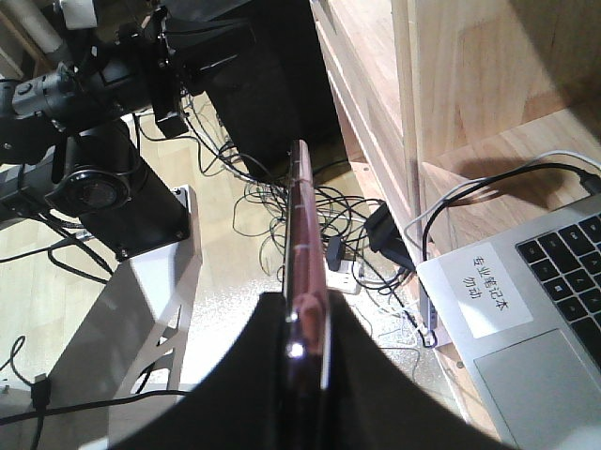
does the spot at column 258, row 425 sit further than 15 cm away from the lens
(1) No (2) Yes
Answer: 1
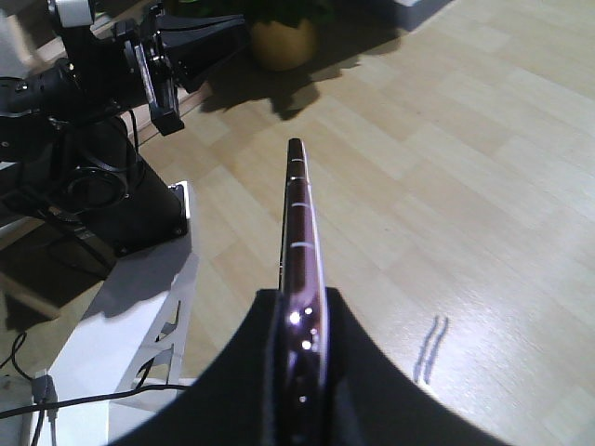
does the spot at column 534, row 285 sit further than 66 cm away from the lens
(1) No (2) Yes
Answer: 2
